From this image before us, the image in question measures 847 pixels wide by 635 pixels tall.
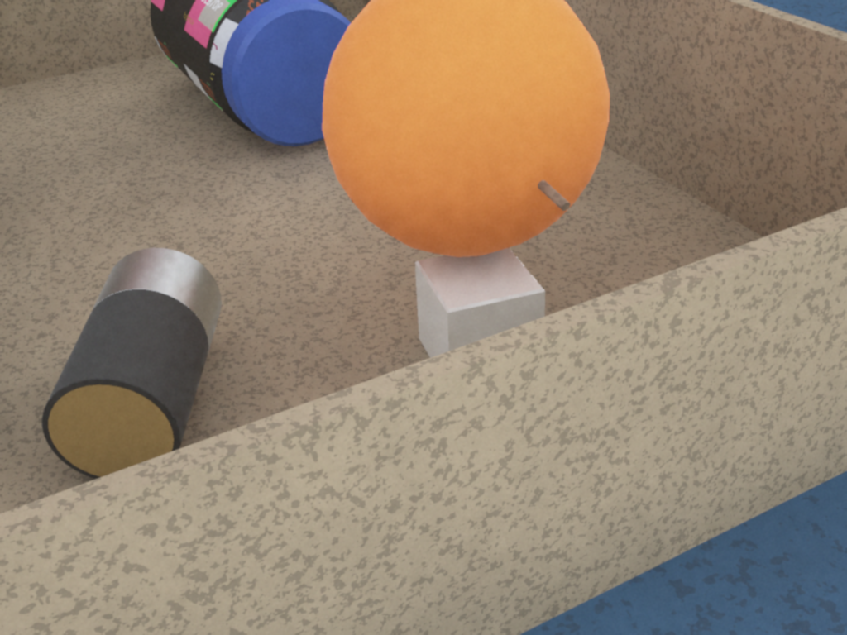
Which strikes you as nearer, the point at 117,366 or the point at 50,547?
the point at 50,547

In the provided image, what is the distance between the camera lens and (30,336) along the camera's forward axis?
0.309 metres

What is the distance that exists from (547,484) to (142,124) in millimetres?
312

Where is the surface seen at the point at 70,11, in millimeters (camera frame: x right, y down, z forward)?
(-170, -147, 487)

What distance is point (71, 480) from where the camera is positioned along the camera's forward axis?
255 mm

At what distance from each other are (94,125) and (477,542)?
323mm

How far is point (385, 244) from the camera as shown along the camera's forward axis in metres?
0.347

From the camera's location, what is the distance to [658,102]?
14.43 inches

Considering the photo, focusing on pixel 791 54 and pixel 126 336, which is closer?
pixel 126 336

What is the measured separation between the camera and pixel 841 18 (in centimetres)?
52.8

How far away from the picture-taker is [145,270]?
274 millimetres

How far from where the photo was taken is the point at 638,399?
7.66 inches

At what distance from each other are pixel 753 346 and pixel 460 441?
6.9cm

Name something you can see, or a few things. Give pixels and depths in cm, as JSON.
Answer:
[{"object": "cube", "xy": [473, 298], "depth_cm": 26.6}, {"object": "jar", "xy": [256, 59], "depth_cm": 38.1}]

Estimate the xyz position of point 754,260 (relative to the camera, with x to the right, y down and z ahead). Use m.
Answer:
(0.063, -0.011, 0.191)

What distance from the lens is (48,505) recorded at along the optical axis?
144 millimetres

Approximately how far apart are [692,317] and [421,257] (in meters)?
0.158

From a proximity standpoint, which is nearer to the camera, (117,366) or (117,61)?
(117,366)
